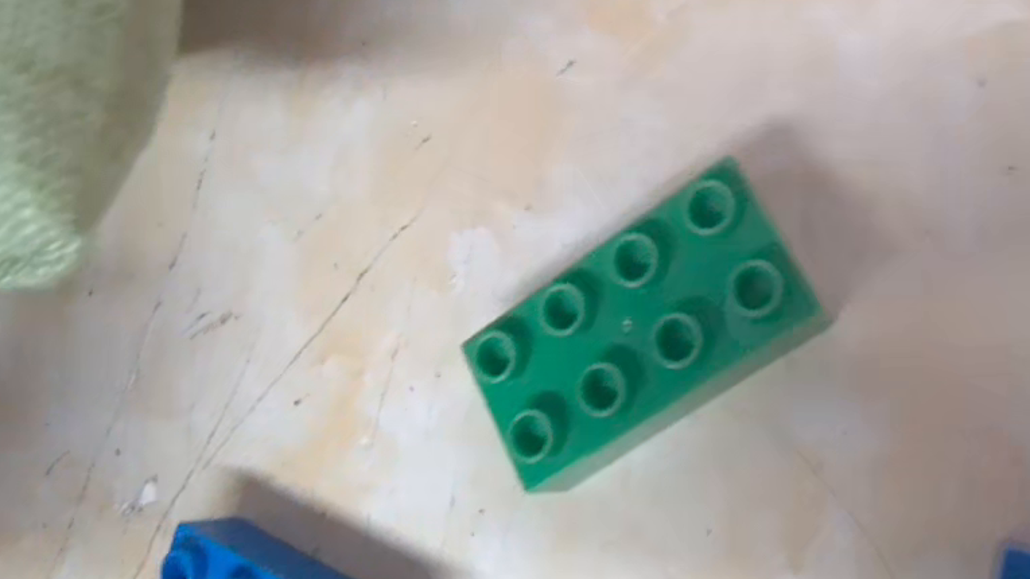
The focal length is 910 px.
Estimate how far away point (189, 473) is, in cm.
22.9
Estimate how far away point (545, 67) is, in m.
0.20
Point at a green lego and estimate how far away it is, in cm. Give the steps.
Pixel: (683, 302)
Edges: (493, 418), (781, 239)
Size in pixels = √((781 − 493)² + (418 − 239)²) = 339 px
Real size ≈ 6.2 cm
Distance = focal length × real size ÷ size in pixels = 910 × 6.2 ÷ 339 = 16.6 cm
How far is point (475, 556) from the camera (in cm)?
19.4
